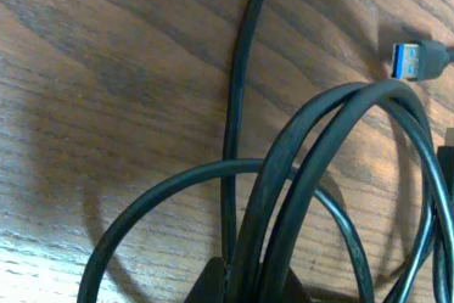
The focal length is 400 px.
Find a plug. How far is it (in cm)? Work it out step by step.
Position in the image: (420, 57)
Opposite edges: (420, 41), (420, 79)
Size in the image = 79 - 41 = 38 px
True size ≈ 1.4 cm
Depth = focal length × true size / size in the image = 400 × 1.4 / 38 = 14.7 cm
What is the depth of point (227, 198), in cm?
12.9
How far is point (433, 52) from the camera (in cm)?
15.3
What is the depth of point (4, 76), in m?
0.103
